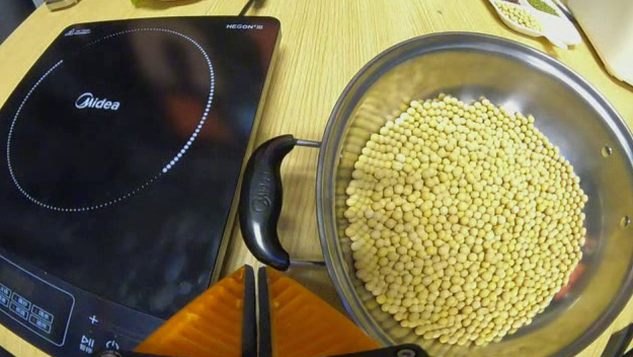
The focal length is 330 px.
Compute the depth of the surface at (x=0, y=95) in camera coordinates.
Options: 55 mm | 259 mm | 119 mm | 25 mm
259 mm

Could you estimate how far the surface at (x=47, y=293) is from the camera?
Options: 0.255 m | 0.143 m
0.143 m

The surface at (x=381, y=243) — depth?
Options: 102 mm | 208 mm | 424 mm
208 mm

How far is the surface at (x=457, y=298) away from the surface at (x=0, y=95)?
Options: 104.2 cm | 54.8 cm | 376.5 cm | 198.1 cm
54.8 cm

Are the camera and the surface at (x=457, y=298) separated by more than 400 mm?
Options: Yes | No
No

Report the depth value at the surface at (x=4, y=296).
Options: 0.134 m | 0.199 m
0.134 m

